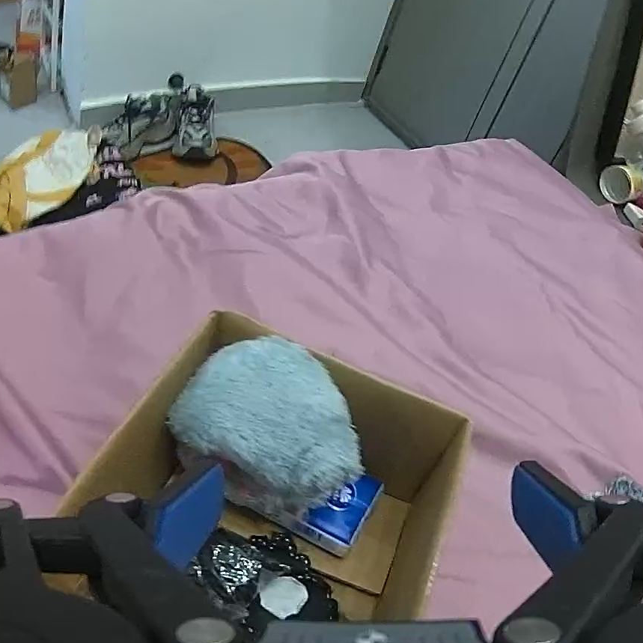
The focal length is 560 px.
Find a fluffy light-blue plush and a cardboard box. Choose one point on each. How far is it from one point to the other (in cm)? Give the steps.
Fluffy light-blue plush: at (264, 406), depth: about 24.9 cm
Cardboard box: at (15, 69), depth: about 107.1 cm
Offset across the image: about 109.9 cm
Depth offset = 107.1 - 24.9 = 82.2 cm
Distance = sqrt(offset across the image^2 + depth offset^2) = sqrt(109.9^2 + 82.2^2) = 137.2 cm
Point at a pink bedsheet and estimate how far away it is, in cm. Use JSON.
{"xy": [456, 272], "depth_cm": 49.1}
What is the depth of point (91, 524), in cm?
8.3
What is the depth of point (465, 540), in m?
0.327
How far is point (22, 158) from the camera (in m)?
0.874
